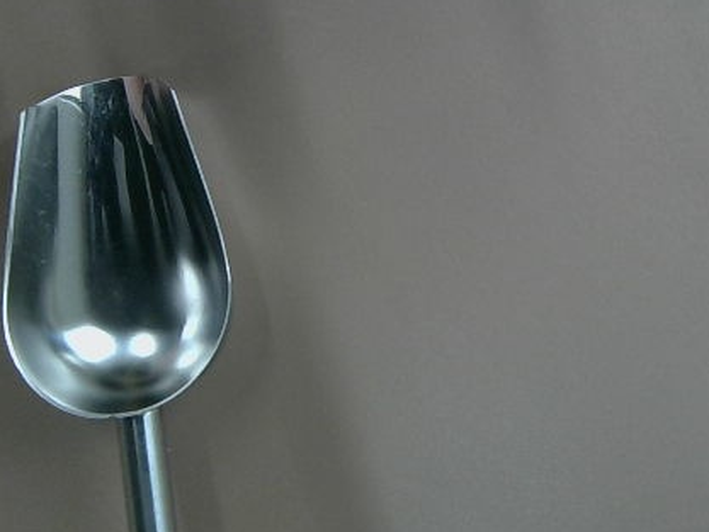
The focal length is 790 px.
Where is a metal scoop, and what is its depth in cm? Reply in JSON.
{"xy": [118, 269], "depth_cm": 34.4}
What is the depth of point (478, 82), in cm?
36.5
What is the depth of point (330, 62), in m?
0.366
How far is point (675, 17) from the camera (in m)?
0.363
